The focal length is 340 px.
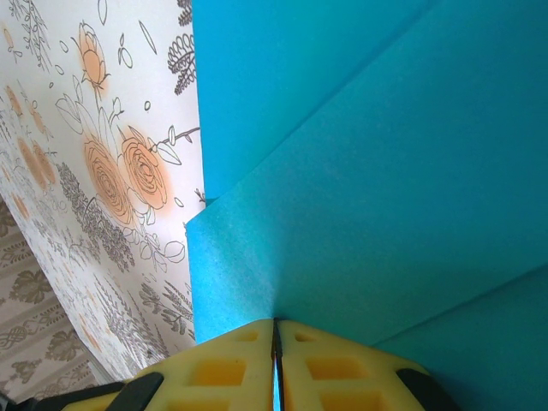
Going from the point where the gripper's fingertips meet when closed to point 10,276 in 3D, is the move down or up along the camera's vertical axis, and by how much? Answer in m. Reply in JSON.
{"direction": "down", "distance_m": 0.093}

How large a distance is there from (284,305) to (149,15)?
0.252ft

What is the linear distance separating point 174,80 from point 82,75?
0.193 ft

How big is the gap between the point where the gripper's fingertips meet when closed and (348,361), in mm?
28

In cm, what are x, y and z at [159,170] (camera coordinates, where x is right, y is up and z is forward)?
(-3.7, 1.1, 10.6)

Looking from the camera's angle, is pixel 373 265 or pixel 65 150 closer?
pixel 373 265

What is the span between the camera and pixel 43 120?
17.5 centimetres

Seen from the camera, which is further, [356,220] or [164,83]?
[164,83]

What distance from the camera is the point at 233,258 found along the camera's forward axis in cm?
9.4

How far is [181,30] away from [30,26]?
10.4 centimetres

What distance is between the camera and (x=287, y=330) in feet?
0.26

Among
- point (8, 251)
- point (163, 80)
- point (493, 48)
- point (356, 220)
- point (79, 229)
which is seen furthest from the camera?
point (8, 251)

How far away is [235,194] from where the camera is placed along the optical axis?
0.08 meters

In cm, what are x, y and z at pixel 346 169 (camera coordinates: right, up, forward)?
(1.2, 0.6, 5.7)

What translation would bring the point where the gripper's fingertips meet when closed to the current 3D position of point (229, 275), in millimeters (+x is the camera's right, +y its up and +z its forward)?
(-15, 15, 6)

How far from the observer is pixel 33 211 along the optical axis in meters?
0.34

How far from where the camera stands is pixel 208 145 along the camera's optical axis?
81 mm

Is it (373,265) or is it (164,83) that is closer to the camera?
(373,265)

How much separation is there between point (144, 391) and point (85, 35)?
103 mm

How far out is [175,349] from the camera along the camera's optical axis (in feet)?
0.60

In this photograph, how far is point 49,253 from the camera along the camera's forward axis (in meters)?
0.40

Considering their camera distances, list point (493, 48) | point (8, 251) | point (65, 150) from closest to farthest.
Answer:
point (493, 48) → point (65, 150) → point (8, 251)

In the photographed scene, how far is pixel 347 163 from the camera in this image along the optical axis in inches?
2.21

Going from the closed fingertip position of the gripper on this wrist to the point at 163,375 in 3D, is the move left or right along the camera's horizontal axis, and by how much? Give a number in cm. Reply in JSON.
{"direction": "left", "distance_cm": 2.2}

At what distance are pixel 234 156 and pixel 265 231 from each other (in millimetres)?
19

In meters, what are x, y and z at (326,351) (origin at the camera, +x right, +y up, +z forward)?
(0.011, -0.031, 0.070)
